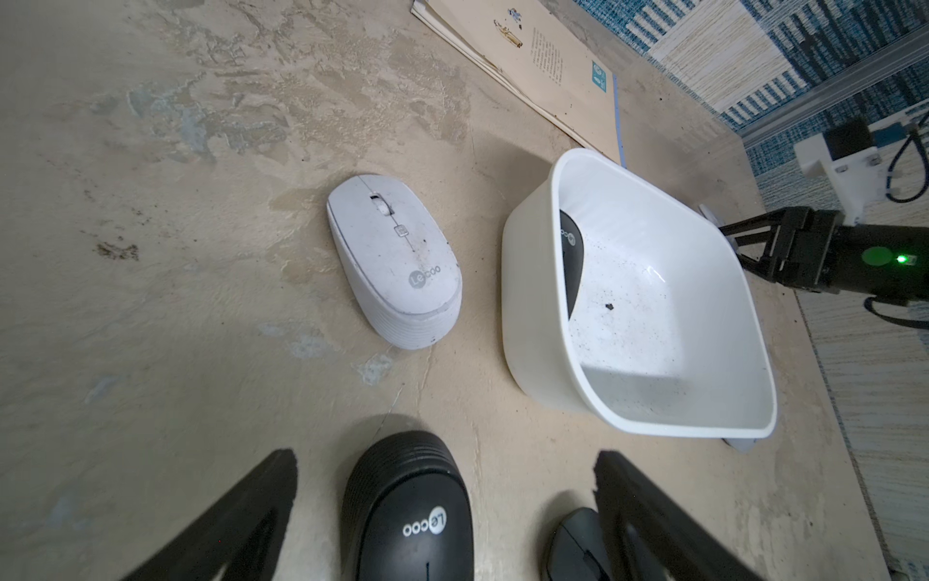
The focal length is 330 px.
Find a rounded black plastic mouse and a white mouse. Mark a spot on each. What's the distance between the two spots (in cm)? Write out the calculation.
Rounded black plastic mouse: pixel (408, 533), depth ≈ 13.1 cm
White mouse: pixel (395, 251), depth ≈ 16.6 cm
Gap in the image plane ≈ 11.0 cm
Depth gap = 16.6 - 13.1 = 3.5 cm
Straight-line distance = sqrt(gap in the image plane^2 + depth gap^2) = sqrt(11.0^2 + 3.5^2) = 11.5 cm
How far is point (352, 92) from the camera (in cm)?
21.5
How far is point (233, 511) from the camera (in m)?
0.071
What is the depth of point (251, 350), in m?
0.148
